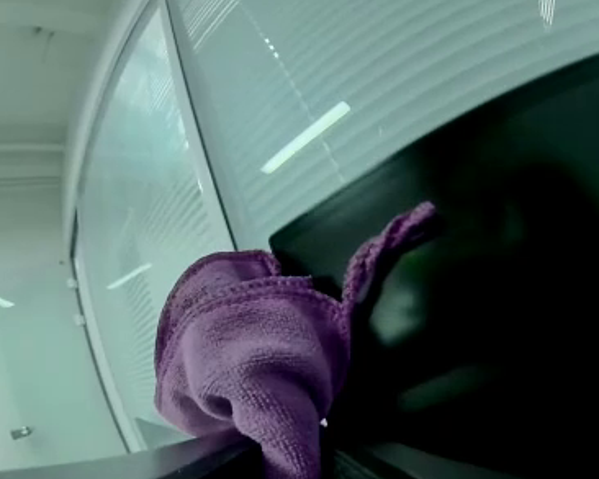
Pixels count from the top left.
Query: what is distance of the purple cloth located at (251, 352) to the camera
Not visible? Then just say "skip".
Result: I'd say 7.9 centimeters.
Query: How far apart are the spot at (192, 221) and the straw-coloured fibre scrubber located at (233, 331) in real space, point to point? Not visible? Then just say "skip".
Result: skip
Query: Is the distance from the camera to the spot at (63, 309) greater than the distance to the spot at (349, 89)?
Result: yes
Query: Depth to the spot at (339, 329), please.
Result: Approximately 9.3 centimeters.
